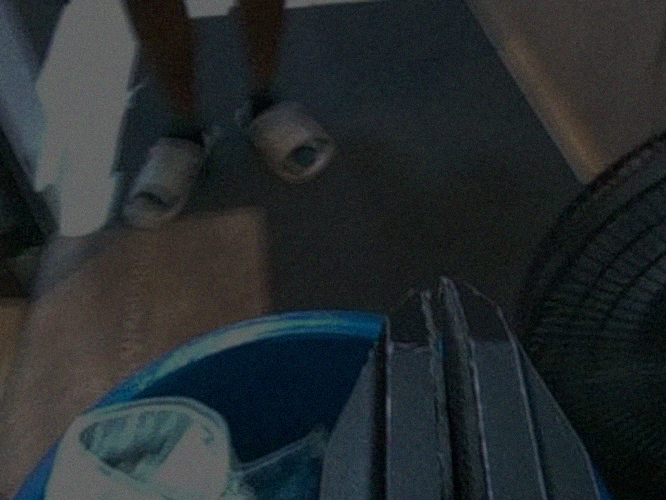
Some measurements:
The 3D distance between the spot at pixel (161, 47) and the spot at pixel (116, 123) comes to 34.3 cm.
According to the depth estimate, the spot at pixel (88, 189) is 118.6 cm from the camera.
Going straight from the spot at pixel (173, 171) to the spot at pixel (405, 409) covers 109.7 cm.
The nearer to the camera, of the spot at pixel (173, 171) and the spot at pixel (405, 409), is the spot at pixel (405, 409).
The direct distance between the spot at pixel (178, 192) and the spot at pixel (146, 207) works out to 5.7 cm.
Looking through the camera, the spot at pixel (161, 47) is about 101.4 cm away.
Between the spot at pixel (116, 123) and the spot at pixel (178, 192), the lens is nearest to the spot at pixel (178, 192).
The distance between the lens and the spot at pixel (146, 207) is 112.4 cm.
